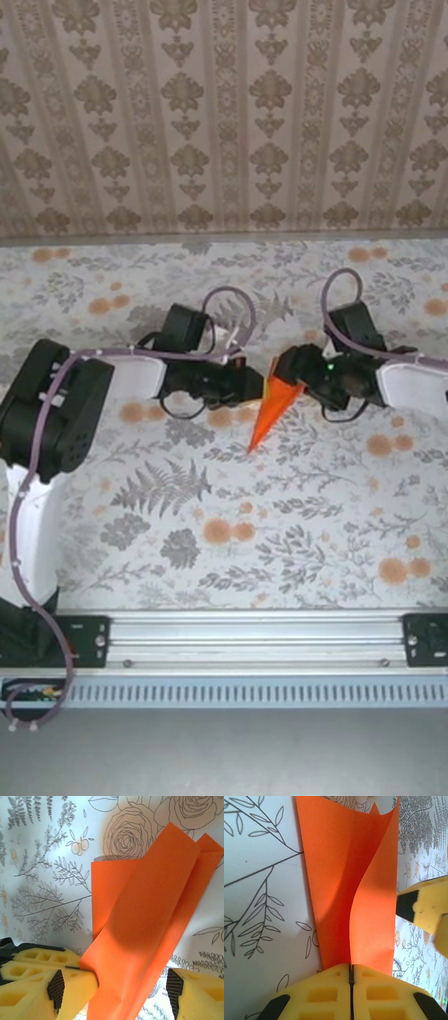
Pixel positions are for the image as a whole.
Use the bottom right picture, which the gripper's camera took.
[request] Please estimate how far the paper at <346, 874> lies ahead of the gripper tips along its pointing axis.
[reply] Around 26 millimeters
